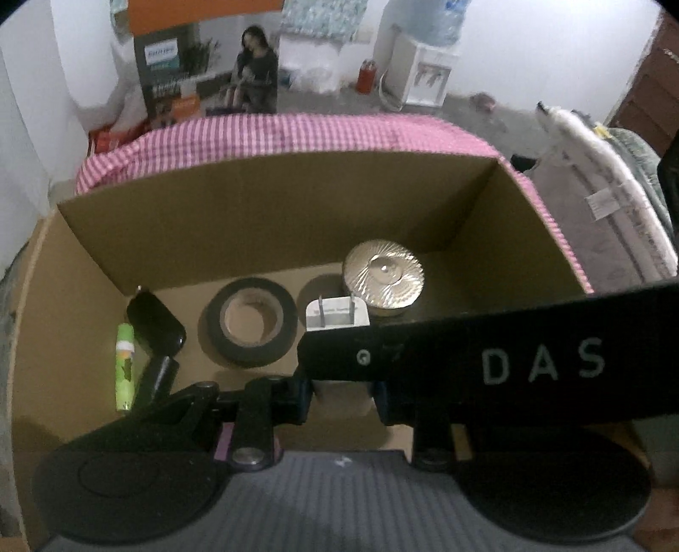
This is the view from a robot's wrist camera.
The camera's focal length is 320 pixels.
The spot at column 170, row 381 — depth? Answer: 177 millimetres
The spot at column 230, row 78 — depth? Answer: 783 millimetres
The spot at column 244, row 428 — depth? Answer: 70 millimetres
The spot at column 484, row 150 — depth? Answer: 394 millimetres
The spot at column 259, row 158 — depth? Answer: 170 millimetres
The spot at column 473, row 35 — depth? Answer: 1191 millimetres
